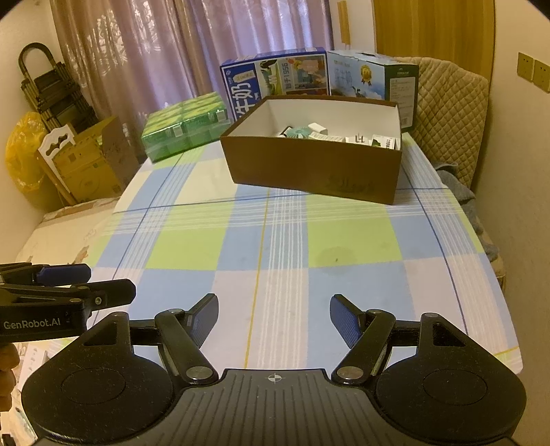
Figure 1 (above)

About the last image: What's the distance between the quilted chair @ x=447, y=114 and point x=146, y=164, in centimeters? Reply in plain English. About 101.5 cm apart.
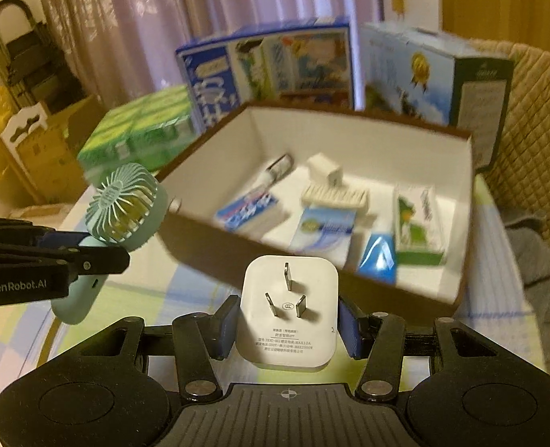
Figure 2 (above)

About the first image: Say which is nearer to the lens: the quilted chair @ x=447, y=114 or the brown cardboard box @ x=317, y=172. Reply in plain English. Looks like the brown cardboard box.
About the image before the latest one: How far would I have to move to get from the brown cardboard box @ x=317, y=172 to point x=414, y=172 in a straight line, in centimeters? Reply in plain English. About 23.8 cm, straight-line.
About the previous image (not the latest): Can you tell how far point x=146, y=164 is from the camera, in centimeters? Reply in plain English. 70.9 cm or so.
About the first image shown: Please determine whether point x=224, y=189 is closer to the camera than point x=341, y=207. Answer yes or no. no
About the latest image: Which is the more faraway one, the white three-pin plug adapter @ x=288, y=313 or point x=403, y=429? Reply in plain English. I think the white three-pin plug adapter @ x=288, y=313.
